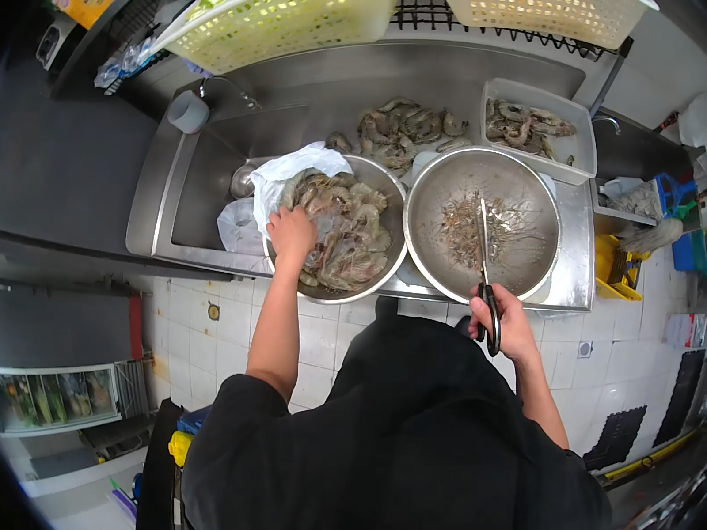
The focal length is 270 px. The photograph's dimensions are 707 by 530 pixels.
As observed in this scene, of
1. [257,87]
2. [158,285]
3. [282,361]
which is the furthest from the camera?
[158,285]

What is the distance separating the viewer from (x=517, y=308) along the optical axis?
1.170 ft

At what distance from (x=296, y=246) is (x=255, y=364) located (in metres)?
0.219

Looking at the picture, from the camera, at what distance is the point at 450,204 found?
0.608m

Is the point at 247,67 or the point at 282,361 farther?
the point at 247,67

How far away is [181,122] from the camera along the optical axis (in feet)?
2.655

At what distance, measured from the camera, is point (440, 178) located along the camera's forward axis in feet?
1.867

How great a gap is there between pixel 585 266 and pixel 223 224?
1281 millimetres

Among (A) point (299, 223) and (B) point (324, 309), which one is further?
(B) point (324, 309)

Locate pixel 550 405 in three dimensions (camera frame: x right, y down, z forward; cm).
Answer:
(31.4, 23.3, 30.9)

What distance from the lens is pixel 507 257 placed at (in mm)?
570

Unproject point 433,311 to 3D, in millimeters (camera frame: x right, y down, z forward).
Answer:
(427, 250, 1395)

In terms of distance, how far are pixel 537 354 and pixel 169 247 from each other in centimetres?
114.8

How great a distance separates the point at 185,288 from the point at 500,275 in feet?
7.024

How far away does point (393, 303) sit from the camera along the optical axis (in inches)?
56.79

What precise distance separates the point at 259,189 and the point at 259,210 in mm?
47

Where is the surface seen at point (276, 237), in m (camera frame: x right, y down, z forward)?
(-0.154, -0.054, 0.526)

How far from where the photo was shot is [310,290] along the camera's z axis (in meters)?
0.606

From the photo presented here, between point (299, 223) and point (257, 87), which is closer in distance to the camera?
point (299, 223)

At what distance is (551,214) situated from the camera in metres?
0.452

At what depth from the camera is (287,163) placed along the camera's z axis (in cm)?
56.2

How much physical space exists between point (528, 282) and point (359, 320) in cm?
112.7

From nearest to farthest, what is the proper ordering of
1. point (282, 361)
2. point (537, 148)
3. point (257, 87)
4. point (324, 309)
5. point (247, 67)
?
point (282, 361)
point (537, 148)
point (247, 67)
point (257, 87)
point (324, 309)
